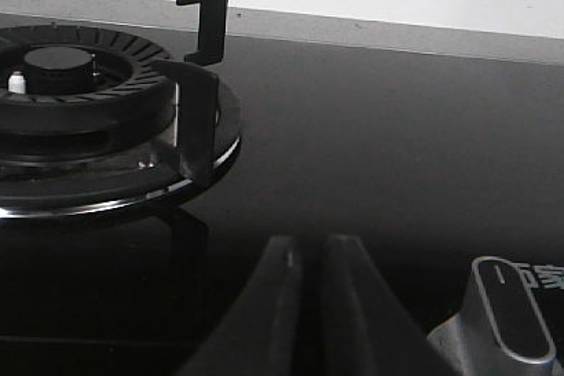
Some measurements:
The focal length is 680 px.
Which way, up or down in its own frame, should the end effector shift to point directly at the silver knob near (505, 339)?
Down
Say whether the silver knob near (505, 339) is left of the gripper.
No
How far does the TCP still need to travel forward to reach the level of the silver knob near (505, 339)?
0.045 m
